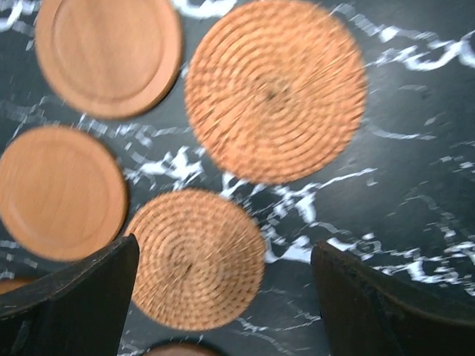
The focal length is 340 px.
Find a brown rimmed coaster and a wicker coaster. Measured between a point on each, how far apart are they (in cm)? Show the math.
Brown rimmed coaster: pixel (108, 48), depth ≈ 20.2 cm
Wicker coaster: pixel (276, 86), depth ≈ 20.2 cm
Offset in the image plane ≈ 10.3 cm
Depth offset = 20.2 − 20.2 = 0.0 cm
Distance = √(offset in the image plane² + depth offset²) = √(10.3² + 0.0²) = 10.3 cm
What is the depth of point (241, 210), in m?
0.219
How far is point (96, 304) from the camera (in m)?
0.104
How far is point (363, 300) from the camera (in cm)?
8.9
